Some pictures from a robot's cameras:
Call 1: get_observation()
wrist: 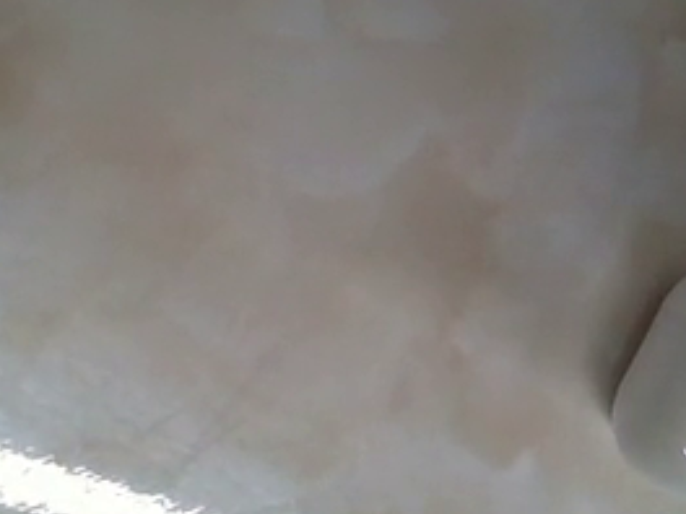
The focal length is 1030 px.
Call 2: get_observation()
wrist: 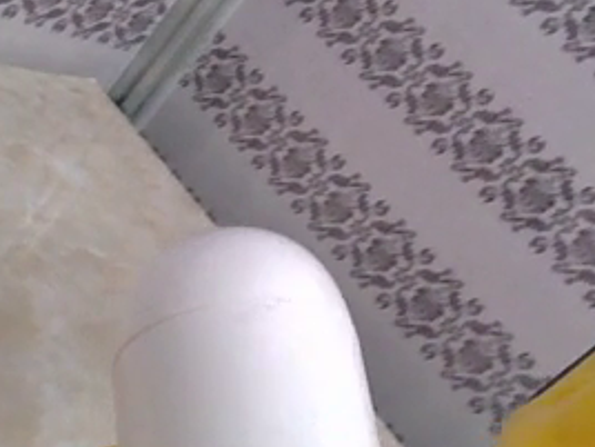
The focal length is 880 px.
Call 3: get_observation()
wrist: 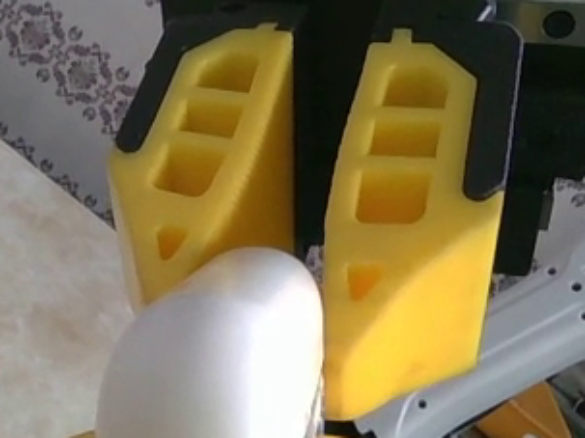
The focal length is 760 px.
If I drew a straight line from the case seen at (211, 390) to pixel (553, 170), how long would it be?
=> 121 millimetres.
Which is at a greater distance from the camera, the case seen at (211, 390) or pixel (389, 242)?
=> Pixel (389, 242).
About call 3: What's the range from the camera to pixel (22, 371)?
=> 517 millimetres.
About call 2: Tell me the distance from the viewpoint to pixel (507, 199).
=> 731 millimetres.
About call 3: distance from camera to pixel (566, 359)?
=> 474 millimetres.
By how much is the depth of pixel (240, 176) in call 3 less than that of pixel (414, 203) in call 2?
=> 644 millimetres.
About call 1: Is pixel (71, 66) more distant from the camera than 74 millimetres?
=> Yep.
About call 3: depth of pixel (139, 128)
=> 133 millimetres.
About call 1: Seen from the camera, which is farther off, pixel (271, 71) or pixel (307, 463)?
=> Pixel (307, 463).
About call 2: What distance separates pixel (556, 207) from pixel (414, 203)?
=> 121 millimetres.
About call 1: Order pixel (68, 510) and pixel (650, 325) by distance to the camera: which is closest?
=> Pixel (68, 510).
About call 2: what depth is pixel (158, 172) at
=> 774 millimetres.
